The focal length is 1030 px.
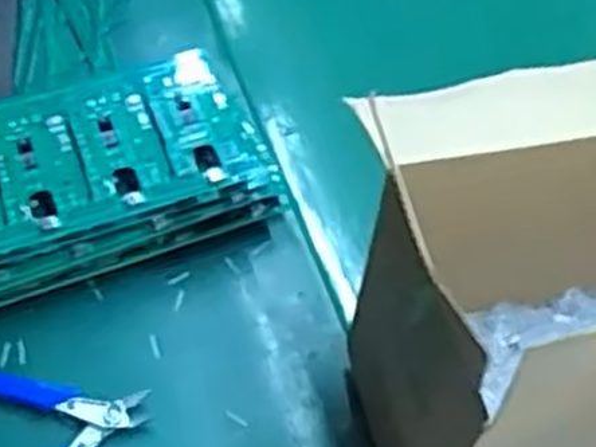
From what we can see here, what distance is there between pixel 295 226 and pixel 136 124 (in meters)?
0.115

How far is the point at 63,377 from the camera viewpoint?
582 millimetres

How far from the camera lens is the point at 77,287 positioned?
59.5 centimetres

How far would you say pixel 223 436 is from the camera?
1.855ft

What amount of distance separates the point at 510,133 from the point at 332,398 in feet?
0.640

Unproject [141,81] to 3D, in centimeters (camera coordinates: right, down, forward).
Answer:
(-9.4, -8.6, 61.9)

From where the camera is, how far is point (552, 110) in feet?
1.605

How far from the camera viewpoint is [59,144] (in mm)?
595

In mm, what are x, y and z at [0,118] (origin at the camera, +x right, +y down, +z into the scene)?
(-174, -61, 602)

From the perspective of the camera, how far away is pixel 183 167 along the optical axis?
592mm

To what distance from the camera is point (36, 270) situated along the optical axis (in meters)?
0.578

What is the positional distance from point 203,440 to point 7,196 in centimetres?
17.3

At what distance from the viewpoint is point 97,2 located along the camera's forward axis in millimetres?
711

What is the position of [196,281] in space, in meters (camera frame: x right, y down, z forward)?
(-0.060, 0.034, 0.612)

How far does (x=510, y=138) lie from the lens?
0.469m
